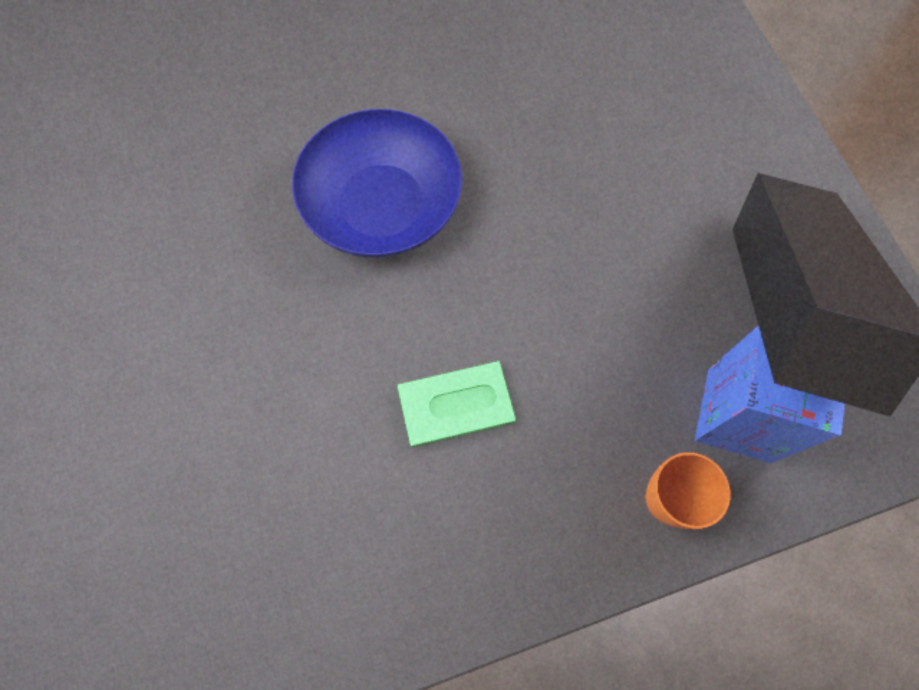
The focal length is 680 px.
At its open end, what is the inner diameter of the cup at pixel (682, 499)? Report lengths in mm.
About 45 mm.
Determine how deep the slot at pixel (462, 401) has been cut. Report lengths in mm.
About 4 mm.
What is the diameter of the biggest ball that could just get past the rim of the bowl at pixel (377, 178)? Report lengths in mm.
About 129 mm.
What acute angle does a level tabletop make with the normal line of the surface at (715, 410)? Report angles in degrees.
About 0 degrees.
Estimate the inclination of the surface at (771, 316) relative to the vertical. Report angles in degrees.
About 0 degrees.
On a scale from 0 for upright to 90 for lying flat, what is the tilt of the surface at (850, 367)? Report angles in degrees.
About 37 degrees.
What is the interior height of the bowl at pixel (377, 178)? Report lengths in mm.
About 31 mm.
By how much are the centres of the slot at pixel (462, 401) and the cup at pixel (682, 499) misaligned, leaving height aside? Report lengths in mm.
About 161 mm.
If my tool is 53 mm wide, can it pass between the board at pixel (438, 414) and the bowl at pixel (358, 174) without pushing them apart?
Yes.
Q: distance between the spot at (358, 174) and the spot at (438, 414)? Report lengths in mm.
About 216 mm.
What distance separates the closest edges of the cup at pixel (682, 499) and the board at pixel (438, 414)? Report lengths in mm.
About 100 mm.
